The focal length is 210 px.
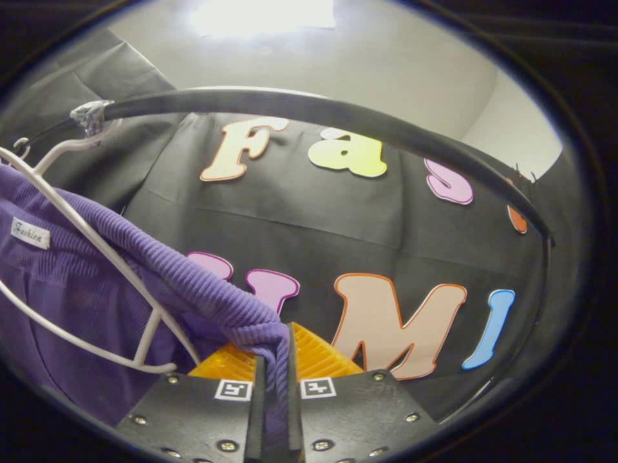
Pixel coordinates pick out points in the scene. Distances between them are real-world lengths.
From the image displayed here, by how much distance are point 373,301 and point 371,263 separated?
0.314 ft

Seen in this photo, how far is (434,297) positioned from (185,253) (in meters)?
0.63

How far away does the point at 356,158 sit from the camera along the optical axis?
1.935 feet

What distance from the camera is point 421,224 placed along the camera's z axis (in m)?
0.48

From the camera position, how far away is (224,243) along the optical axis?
0.47m

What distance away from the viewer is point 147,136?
0.54 meters

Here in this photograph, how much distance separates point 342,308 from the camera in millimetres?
390

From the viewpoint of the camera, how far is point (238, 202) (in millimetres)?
516

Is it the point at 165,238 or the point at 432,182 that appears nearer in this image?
the point at 165,238

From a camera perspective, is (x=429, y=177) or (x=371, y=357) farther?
(x=429, y=177)

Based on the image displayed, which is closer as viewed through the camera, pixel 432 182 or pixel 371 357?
pixel 371 357

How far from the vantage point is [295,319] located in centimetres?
39.6

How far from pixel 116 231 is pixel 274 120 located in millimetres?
786

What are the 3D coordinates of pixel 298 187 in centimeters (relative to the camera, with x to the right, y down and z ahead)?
(-2.6, -13.4, 53.7)

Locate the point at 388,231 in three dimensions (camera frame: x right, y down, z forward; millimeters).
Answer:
(192, 0, 469)

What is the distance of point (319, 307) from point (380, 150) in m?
0.56

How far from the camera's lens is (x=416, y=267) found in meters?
0.43

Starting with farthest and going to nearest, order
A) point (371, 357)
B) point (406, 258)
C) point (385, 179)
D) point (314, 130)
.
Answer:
1. point (314, 130)
2. point (385, 179)
3. point (406, 258)
4. point (371, 357)

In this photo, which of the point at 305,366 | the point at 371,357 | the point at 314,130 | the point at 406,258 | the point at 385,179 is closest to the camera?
the point at 305,366

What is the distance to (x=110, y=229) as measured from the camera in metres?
0.09

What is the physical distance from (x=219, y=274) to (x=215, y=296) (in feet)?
1.27

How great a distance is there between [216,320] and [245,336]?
2.0 centimetres

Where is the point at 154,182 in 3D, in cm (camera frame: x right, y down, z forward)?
(-51.6, -20.0, 53.7)
